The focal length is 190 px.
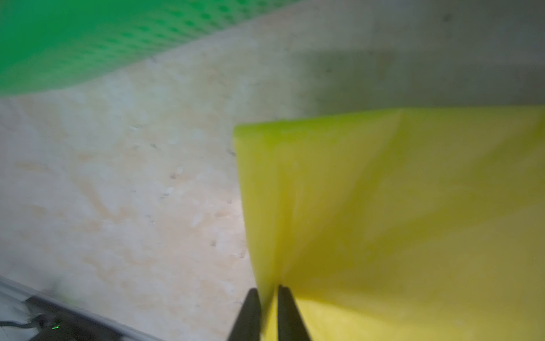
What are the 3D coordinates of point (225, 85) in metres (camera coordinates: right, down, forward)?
(-0.029, -0.048, 0.121)

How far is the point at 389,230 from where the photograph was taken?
0.11 m

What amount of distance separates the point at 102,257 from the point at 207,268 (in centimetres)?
13.9

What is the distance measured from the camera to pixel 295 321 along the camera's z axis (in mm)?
67

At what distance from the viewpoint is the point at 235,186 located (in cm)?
13.8

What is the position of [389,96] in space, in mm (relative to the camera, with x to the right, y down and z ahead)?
(58, -34, 99)

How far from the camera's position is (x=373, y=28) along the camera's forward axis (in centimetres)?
9.4

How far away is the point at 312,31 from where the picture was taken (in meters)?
0.10

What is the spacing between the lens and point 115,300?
0.756 feet

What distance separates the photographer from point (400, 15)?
0.09m

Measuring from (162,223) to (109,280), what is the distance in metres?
0.13

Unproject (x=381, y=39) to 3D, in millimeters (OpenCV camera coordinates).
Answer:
(51, -57, 94)

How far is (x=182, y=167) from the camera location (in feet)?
0.48

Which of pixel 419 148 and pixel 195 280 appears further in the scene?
pixel 195 280

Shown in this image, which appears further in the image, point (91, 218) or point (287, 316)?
point (91, 218)

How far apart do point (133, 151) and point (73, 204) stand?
4.55 inches

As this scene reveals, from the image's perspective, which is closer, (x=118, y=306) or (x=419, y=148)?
(x=419, y=148)

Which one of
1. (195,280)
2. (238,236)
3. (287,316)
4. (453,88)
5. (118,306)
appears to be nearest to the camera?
(287,316)

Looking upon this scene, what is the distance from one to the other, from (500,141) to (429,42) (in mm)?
52

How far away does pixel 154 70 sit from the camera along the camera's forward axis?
131 millimetres

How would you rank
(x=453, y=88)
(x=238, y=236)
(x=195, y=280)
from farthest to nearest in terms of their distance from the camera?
1. (x=195, y=280)
2. (x=238, y=236)
3. (x=453, y=88)

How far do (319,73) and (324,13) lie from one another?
0.02 meters

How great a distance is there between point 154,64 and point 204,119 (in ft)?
0.15
